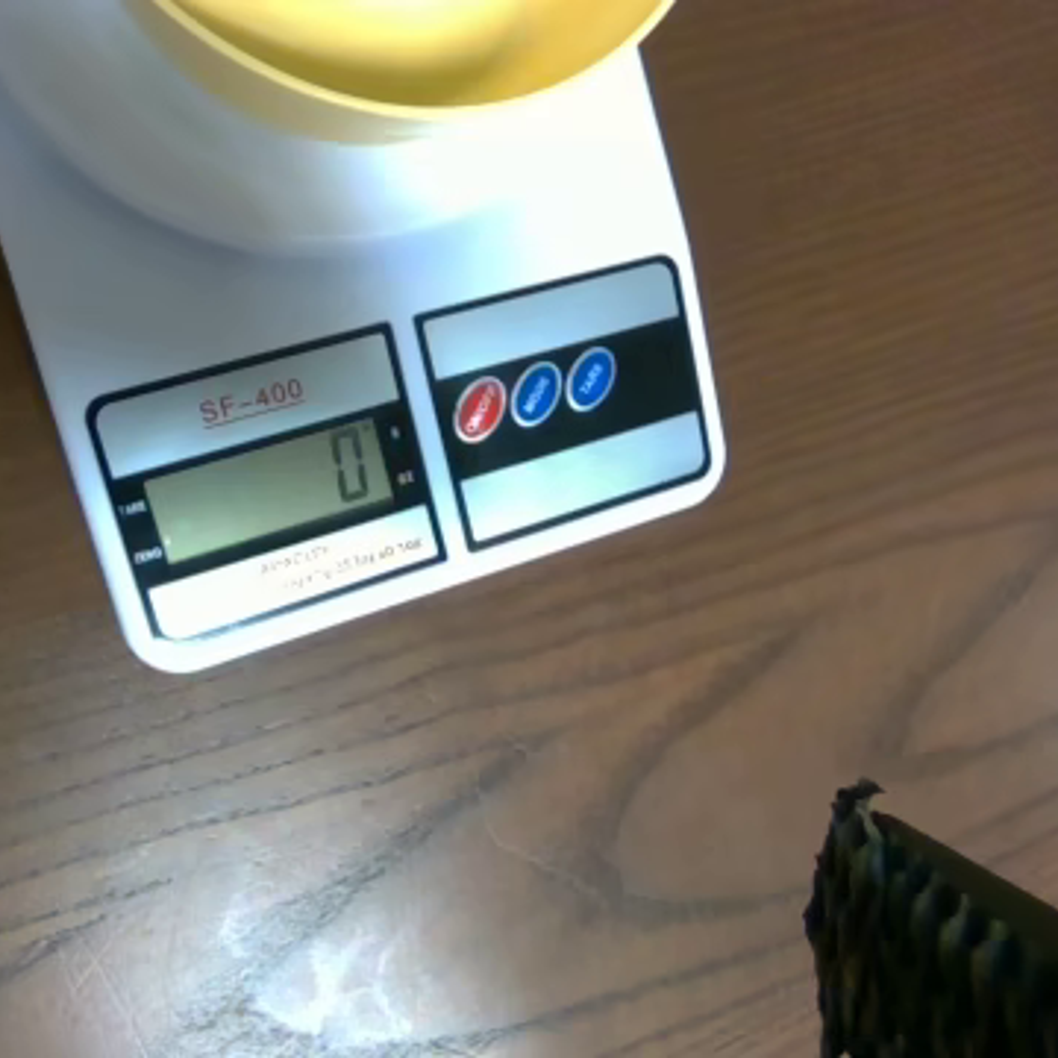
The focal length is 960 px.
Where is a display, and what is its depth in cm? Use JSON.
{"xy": [310, 480], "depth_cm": 20.9}
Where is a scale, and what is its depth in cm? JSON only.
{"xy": [368, 333], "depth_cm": 20.9}
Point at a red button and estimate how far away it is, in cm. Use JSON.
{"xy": [486, 398], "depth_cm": 21.9}
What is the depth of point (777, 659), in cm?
26.2
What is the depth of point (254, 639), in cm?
21.0
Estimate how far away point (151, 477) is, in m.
0.199
